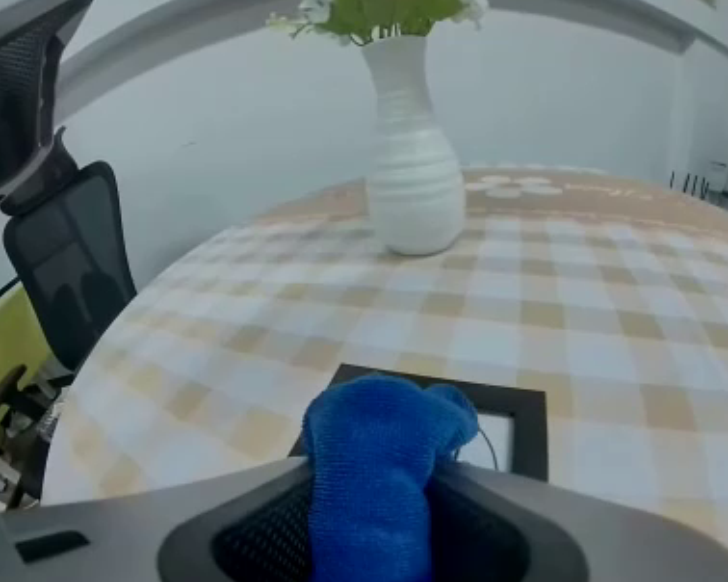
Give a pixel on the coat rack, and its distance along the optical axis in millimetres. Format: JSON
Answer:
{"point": null, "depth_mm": null}
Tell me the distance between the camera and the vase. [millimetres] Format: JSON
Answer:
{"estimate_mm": 248}
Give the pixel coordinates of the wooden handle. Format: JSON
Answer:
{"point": null}
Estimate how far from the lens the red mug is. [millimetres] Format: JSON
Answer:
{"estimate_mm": null}
